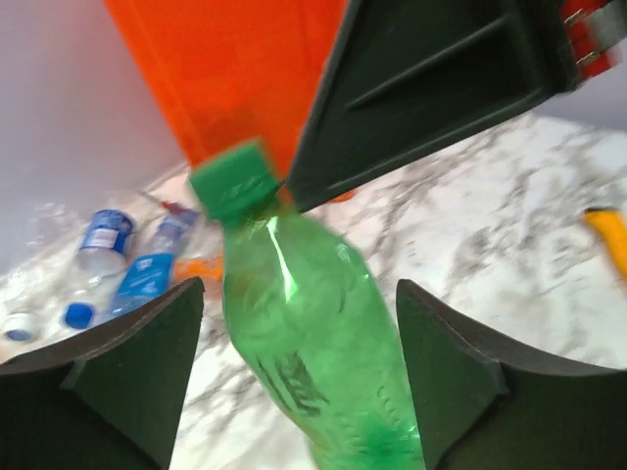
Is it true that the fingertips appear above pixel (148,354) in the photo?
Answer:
yes
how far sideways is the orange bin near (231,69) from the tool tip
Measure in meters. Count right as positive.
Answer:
-0.087
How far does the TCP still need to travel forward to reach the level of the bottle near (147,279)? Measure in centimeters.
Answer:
16.8
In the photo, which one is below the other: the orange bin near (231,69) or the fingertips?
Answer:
the fingertips
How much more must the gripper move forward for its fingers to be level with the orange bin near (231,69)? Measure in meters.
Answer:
0.333
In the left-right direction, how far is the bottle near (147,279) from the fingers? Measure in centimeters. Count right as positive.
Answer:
-18.9
